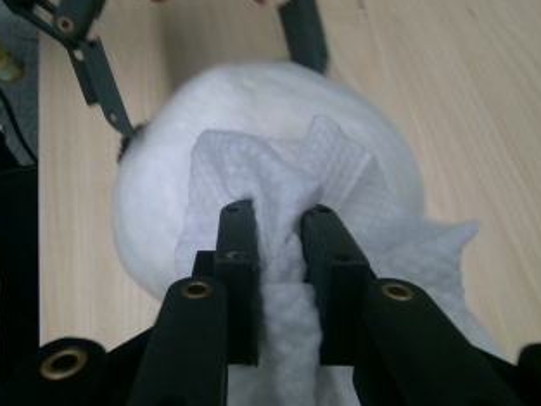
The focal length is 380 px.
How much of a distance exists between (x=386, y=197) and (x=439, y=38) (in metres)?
0.232

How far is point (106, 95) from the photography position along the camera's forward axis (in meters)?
0.141

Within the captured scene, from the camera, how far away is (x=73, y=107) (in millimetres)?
264

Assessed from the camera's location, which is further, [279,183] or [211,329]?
[279,183]

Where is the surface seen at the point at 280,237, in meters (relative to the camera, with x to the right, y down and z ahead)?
(0.002, 0.009, 0.096)

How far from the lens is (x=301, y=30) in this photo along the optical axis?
173 millimetres

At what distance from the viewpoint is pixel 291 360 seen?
0.260 ft

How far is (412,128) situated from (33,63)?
4.004 feet

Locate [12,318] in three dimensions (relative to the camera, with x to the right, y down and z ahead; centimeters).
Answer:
(-22.1, 10.0, 30.0)

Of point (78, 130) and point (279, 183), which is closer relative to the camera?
point (279, 183)

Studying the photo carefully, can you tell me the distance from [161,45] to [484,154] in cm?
24.7

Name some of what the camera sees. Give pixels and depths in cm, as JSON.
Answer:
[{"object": "crumpled white wipe", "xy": [277, 178], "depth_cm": 10.3}, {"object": "plush", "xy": [149, 203], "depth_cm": 12.8}]

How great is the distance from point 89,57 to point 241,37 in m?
0.177

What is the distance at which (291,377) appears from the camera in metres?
0.079

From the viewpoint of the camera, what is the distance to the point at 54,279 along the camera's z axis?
0.718 ft

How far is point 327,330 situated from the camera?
0.079 meters

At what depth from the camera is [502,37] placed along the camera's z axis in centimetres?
30.2

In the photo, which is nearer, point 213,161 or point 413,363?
point 413,363
